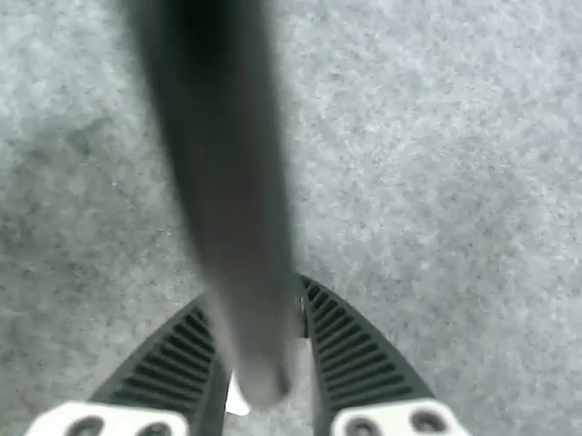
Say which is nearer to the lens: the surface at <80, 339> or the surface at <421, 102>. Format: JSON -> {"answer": "surface at <80, 339>"}
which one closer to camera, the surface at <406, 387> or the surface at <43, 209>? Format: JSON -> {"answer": "surface at <406, 387>"}
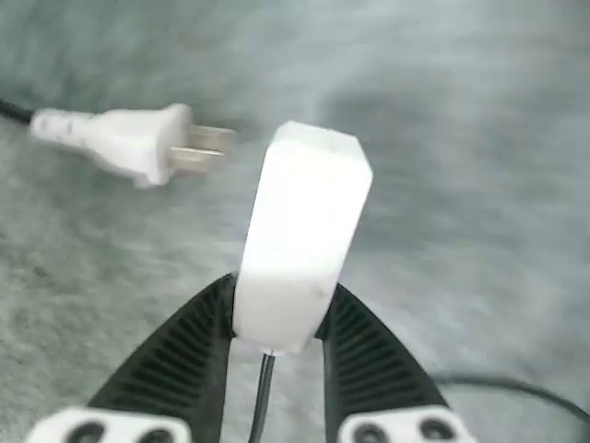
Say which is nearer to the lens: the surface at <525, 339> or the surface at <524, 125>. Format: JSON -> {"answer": "surface at <524, 125>"}
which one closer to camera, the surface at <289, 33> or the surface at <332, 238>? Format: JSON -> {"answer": "surface at <332, 238>"}
